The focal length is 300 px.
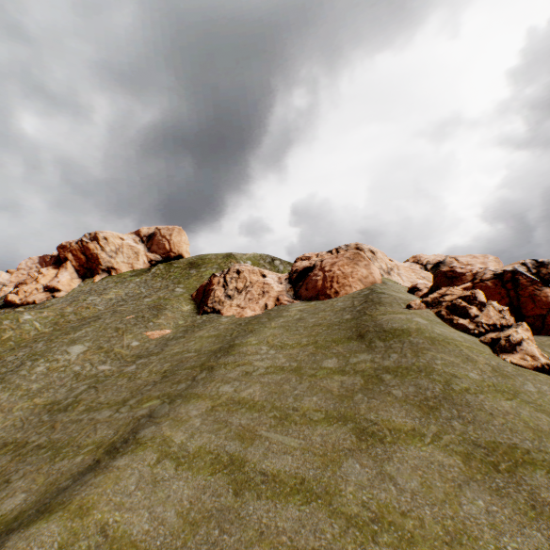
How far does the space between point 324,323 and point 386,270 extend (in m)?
36.7

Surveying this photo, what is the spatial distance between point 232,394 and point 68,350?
66.7 feet

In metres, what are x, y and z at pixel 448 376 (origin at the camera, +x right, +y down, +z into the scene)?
(7.19, 4.23, 12.62)

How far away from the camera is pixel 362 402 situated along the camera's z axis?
11950 mm

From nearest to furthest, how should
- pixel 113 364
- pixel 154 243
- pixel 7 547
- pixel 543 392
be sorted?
pixel 7 547, pixel 543 392, pixel 113 364, pixel 154 243

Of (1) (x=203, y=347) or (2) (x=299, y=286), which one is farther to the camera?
(2) (x=299, y=286)

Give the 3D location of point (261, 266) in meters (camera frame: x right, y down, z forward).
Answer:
(-2.78, -1.64, 59.81)

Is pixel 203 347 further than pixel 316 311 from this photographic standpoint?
No

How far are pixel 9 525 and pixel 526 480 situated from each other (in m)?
14.7

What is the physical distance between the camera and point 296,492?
27.4ft

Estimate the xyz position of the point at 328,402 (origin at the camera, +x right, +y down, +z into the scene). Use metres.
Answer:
(2.15, 5.22, 12.29)

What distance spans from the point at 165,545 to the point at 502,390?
12511mm

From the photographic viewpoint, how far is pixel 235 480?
894 centimetres

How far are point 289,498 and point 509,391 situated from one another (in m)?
9.51

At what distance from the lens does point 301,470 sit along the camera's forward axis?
29.9 ft

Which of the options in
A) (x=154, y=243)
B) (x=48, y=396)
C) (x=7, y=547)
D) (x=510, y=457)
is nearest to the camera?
(x=7, y=547)

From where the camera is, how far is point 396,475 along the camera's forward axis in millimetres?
8696

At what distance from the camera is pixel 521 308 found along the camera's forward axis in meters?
21.7

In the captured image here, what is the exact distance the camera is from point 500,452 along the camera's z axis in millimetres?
9115

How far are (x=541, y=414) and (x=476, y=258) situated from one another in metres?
54.5

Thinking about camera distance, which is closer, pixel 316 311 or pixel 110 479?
pixel 110 479

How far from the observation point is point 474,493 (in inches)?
314

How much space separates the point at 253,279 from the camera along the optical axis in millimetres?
38356
